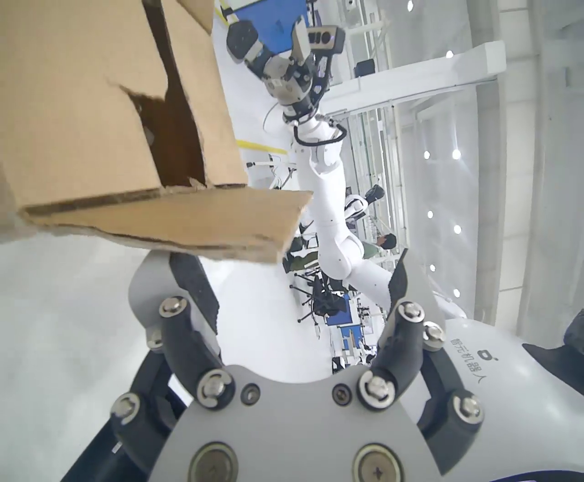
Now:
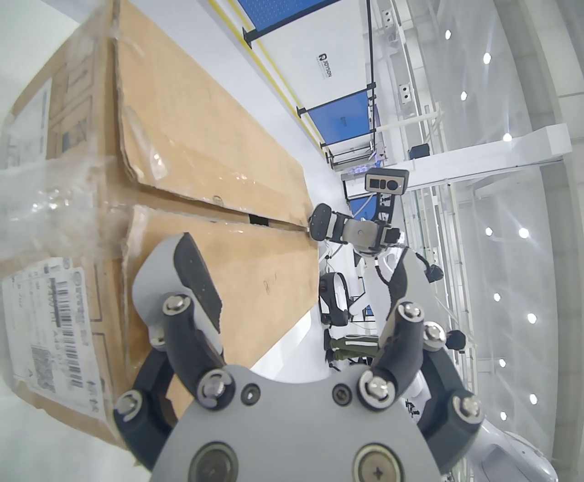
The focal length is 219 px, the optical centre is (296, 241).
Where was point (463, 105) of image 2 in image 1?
[409, 16]
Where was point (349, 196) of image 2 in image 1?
hidden
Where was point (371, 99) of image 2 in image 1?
[310, 2]
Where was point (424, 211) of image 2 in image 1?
[370, 137]
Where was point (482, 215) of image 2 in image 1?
[422, 139]
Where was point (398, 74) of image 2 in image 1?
out of view
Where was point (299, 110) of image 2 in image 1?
[224, 11]
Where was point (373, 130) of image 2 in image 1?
hidden
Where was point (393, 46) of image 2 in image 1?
out of view
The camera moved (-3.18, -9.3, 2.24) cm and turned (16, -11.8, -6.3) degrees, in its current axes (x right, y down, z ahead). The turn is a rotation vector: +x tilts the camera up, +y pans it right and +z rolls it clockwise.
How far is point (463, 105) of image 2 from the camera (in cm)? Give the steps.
Same point in image 1: (409, 16)
Lens distortion: too large to triangulate
Estimated depth ≈ 502.8 cm
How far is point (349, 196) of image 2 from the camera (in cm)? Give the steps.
Same point in image 1: hidden, so can't triangulate
Estimated depth ≈ 633.9 cm
